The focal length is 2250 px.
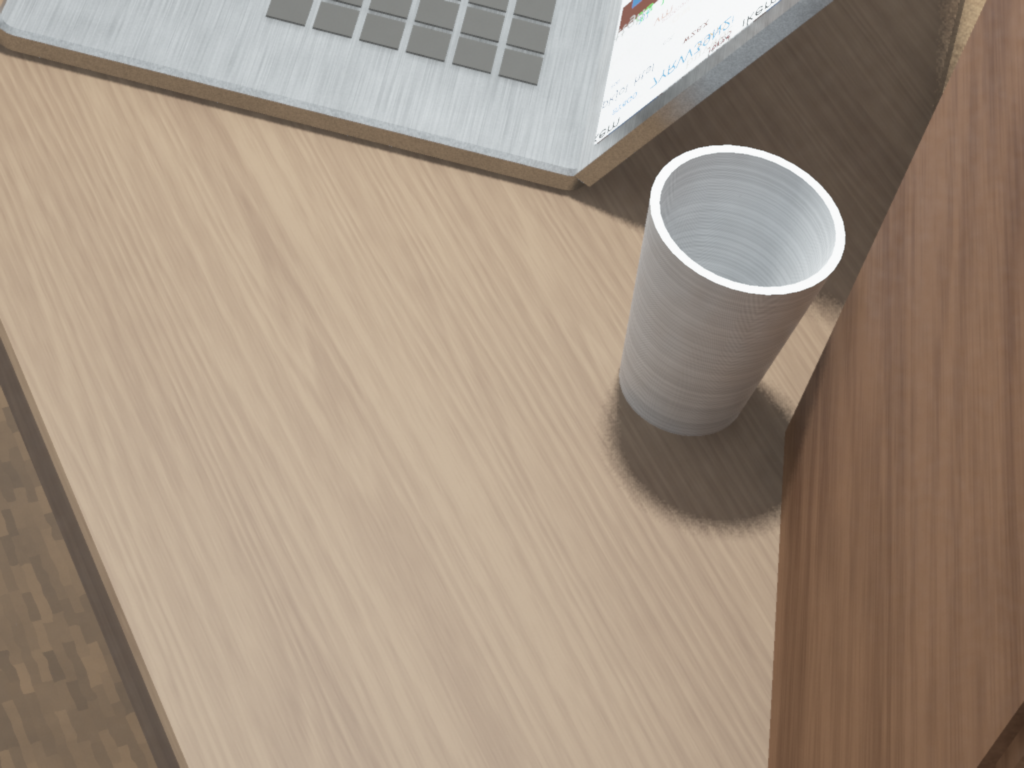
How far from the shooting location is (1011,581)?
521 millimetres

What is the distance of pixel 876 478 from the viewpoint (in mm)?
671

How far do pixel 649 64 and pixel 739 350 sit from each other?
152 millimetres

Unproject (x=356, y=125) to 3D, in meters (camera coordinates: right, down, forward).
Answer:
(-0.060, -0.100, 0.869)

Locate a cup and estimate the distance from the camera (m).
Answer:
(706, 317), 0.754 m

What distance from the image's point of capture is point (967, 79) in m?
0.665

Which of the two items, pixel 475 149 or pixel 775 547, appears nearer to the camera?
pixel 775 547

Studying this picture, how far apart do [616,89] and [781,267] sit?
123mm

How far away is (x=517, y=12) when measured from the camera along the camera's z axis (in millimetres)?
921

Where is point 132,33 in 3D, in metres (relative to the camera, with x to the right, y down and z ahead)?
(-0.147, -0.136, 0.872)

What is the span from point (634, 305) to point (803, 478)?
0.276 feet

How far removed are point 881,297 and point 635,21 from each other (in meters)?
0.231

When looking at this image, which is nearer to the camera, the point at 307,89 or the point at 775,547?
the point at 775,547

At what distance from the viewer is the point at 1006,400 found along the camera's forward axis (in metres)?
0.556

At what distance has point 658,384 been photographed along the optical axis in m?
0.795

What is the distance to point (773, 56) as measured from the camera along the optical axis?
954mm

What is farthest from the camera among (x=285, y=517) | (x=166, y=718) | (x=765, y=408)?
(x=765, y=408)

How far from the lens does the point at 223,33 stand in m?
0.882
